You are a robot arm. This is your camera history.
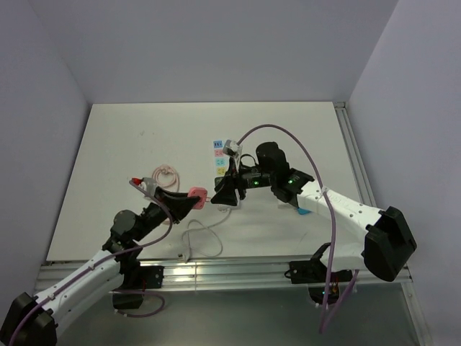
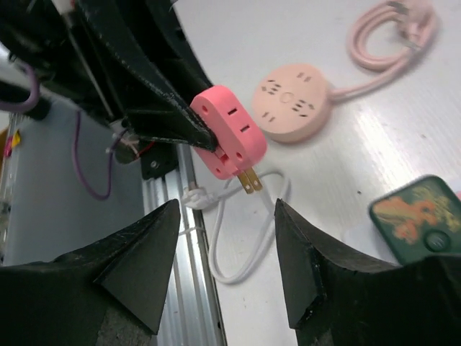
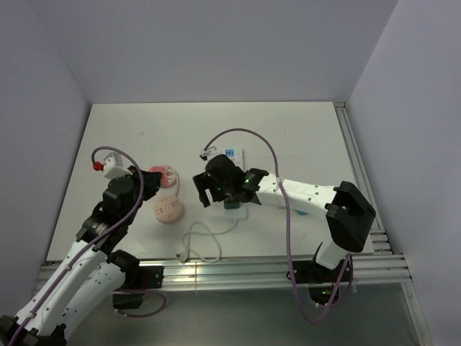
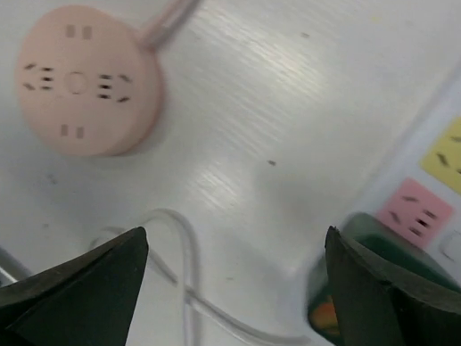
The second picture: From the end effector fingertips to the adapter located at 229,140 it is 45 mm.
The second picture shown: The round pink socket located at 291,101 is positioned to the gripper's right.
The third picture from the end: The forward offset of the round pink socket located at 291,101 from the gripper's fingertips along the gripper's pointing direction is 210 mm.
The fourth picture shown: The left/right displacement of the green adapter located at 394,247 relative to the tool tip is 81 mm right.
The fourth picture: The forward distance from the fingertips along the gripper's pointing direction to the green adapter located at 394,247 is 14 mm.
